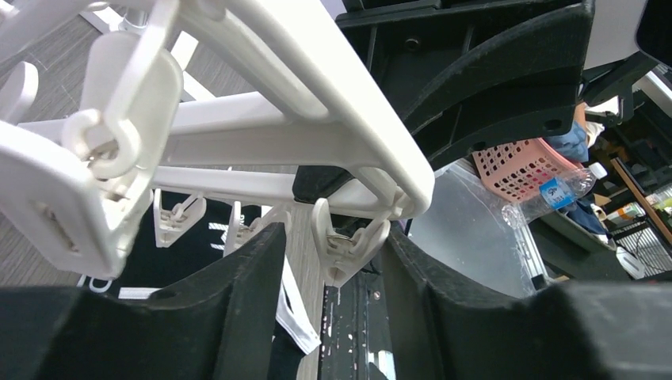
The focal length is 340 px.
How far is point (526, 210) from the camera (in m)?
0.864
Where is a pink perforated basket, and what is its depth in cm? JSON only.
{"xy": [517, 165], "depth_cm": 79.3}
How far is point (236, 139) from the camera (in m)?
0.098
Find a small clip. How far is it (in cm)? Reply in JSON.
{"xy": [346, 252], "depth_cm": 14.0}
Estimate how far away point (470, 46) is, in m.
0.125
